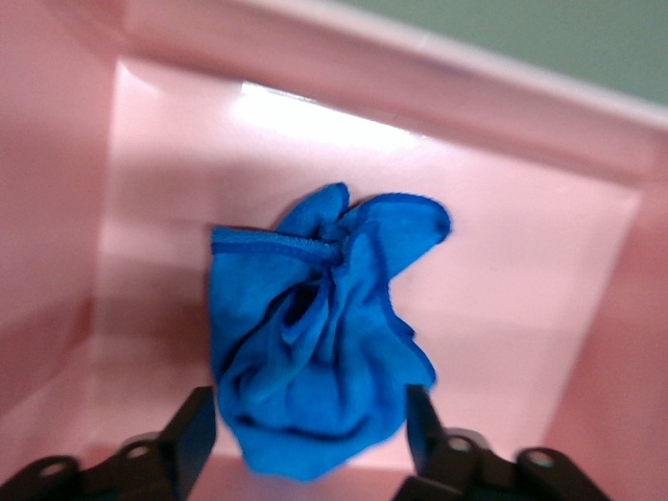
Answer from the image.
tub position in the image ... (x=521, y=313)
